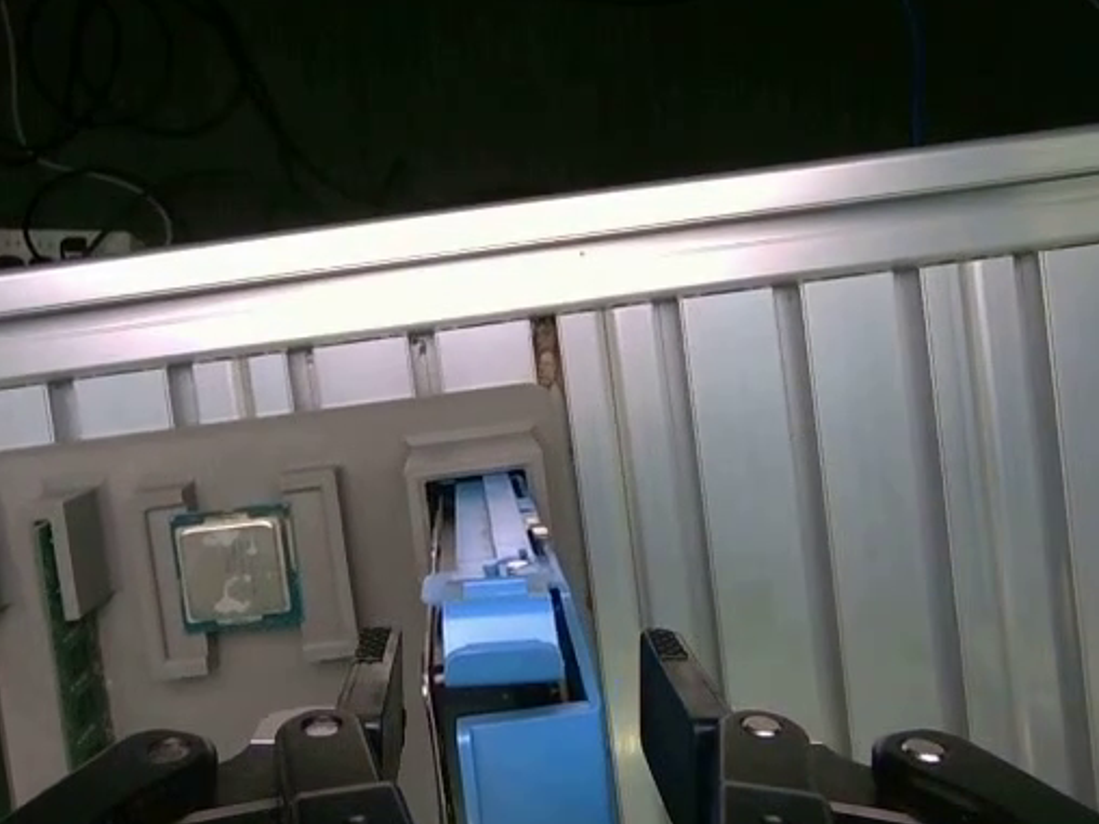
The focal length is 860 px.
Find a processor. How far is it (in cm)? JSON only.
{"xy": [236, 569], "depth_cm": 26.1}
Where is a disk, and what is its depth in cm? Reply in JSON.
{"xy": [524, 751], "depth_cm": 12.1}
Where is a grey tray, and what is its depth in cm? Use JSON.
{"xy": [3, 504], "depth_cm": 27.1}
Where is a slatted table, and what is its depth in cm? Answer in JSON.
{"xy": [864, 429], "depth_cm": 28.1}
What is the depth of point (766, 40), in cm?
109.6
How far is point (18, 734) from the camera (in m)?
0.274
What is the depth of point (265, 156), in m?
1.101
